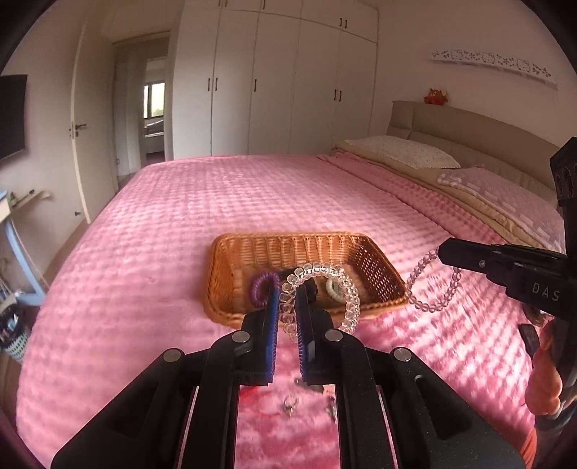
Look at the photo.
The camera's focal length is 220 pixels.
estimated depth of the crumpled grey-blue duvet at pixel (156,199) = Not in frame
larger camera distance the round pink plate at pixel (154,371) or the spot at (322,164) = Not visible
